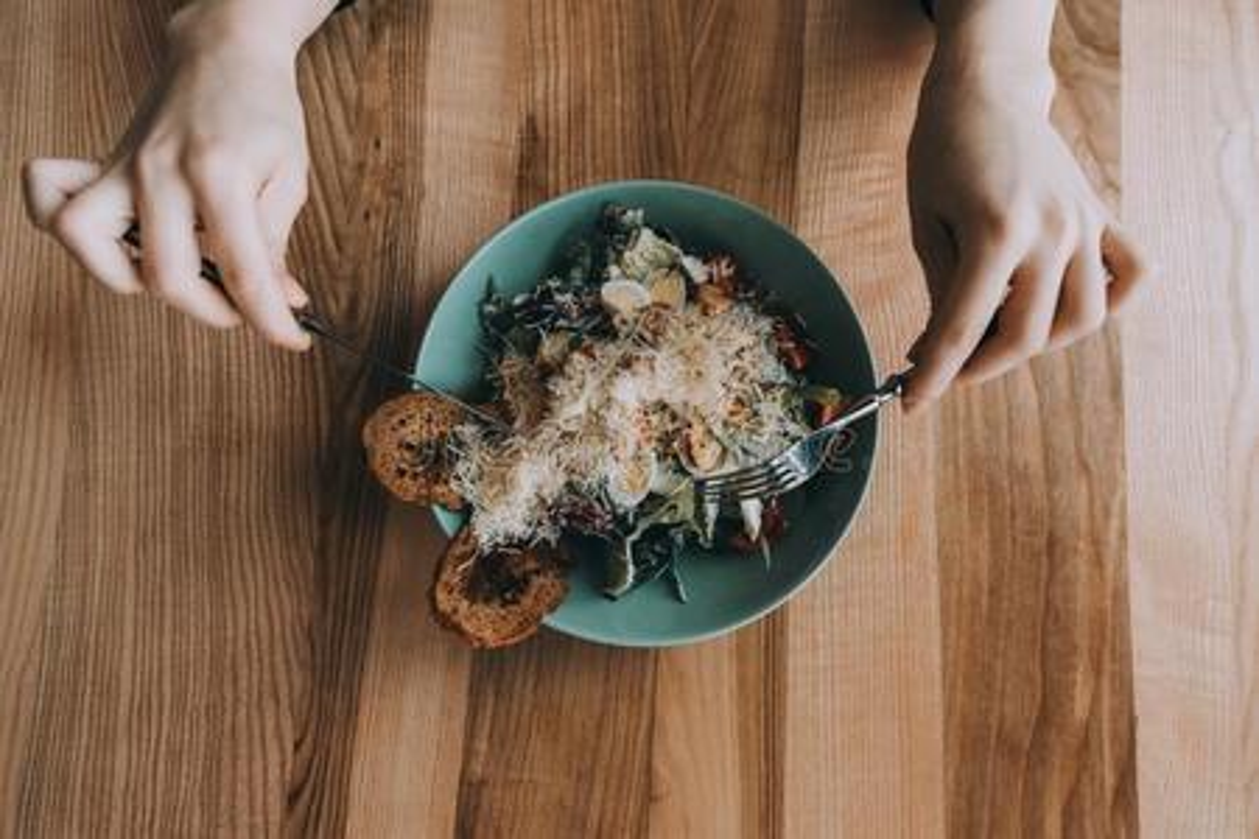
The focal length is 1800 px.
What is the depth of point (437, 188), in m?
0.935
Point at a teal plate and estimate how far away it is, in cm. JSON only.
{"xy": [776, 272], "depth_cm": 87.3}
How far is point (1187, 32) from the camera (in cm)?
94.9
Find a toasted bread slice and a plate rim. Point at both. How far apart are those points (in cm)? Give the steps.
Toasted bread slice: pixel (496, 591), depth ≈ 85.8 cm
Plate rim: pixel (871, 420), depth ≈ 83.8 cm
Offset in the image plane ≈ 19.4 cm
Depth offset = 85.8 − 83.8 = 2.0 cm
Distance = √(offset in the image plane² + depth offset²) = √(19.4² + 2.0²) = 19.5 cm
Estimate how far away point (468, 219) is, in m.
0.933
